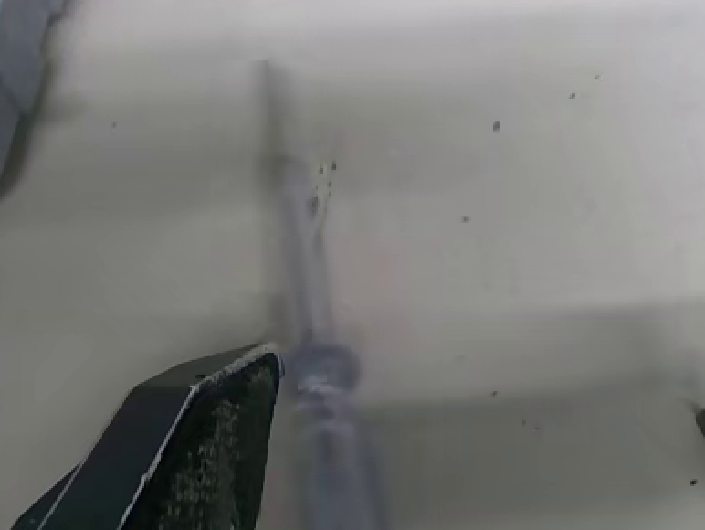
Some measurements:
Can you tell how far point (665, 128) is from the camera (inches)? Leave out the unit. 5.3
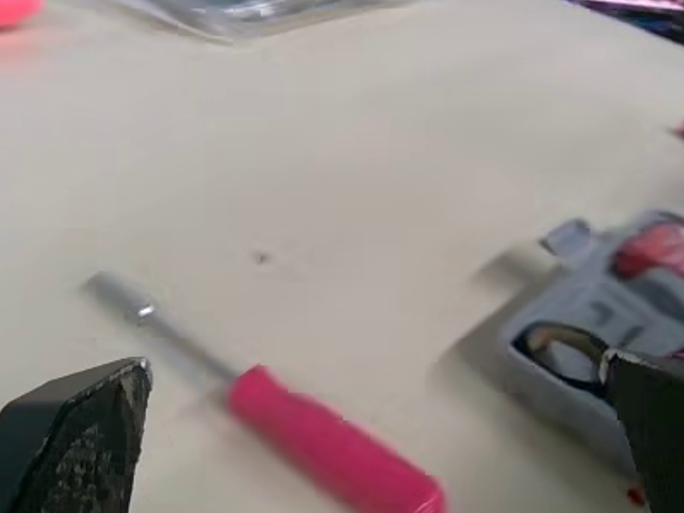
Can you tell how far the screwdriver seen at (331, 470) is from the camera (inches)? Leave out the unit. 8.7
